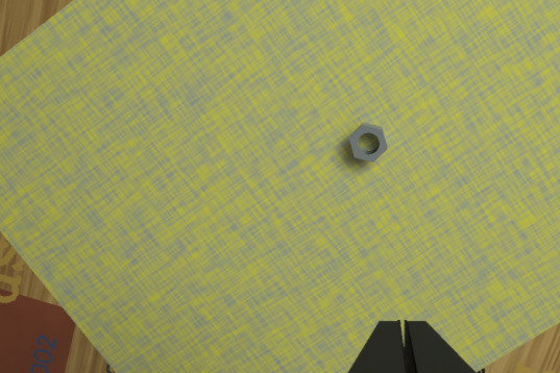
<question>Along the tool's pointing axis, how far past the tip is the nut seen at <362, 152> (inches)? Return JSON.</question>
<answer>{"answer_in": 6.7}</answer>
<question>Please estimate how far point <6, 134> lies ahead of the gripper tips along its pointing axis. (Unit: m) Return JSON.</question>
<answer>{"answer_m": 0.185}</answer>
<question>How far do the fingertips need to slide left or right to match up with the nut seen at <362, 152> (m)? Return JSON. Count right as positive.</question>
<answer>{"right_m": -0.012}</answer>
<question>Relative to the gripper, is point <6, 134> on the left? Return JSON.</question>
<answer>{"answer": true}</answer>
